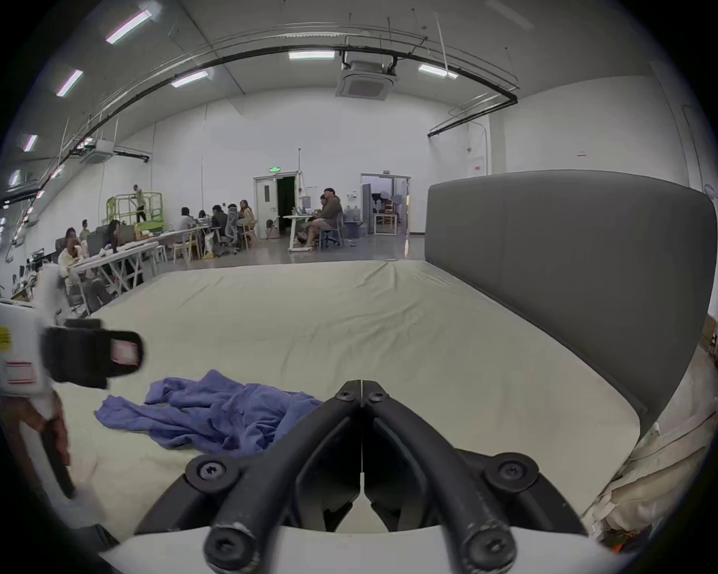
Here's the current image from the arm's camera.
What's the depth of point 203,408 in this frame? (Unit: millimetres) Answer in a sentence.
From where the picture was taken, point 203,408 is about 259 millimetres away.

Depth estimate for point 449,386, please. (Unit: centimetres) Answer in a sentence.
Seen from the camera, point 449,386 lies at a depth of 37.8 centimetres.

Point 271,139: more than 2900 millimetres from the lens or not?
Yes

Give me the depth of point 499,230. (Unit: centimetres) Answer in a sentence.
Point 499,230 lies at roughly 68.9 centimetres from the camera.

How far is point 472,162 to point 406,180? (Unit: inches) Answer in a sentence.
Taking depth into account, point 472,162 and point 406,180 are 109.7 inches apart.

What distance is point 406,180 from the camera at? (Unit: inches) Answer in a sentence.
Point 406,180 sits 263.3 inches from the camera.

